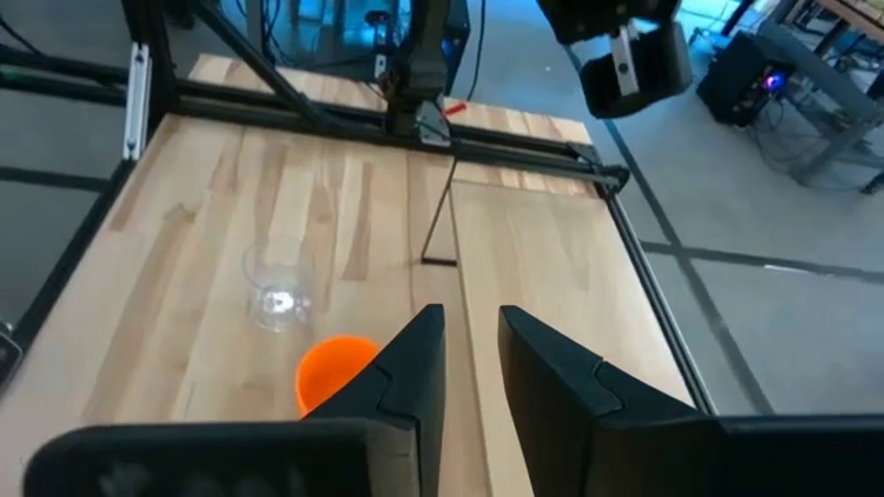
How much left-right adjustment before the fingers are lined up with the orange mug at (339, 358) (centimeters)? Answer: With respect to the gripper tips, the lateral displacement of the orange mug at (339, 358) is 10.6 centimeters to the left.
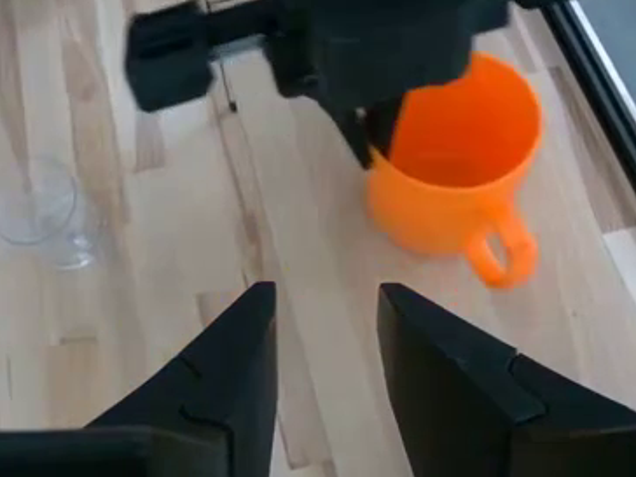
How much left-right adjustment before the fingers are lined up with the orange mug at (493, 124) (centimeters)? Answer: With respect to the gripper tips, the lateral displacement of the orange mug at (493, 124) is 10.1 centimeters to the right.
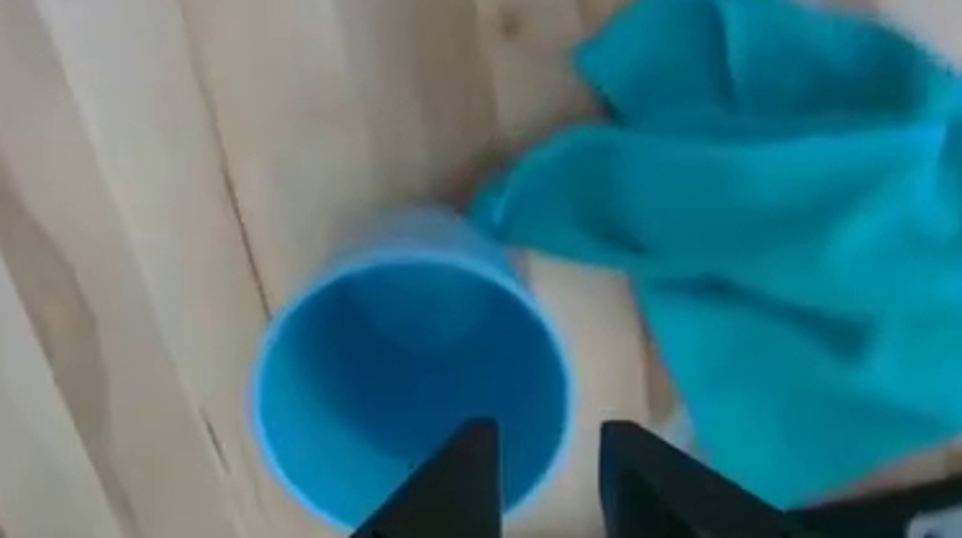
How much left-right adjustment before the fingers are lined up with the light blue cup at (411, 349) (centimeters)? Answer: With respect to the gripper tips, the lateral displacement of the light blue cup at (411, 349) is 4.0 centimeters to the left.
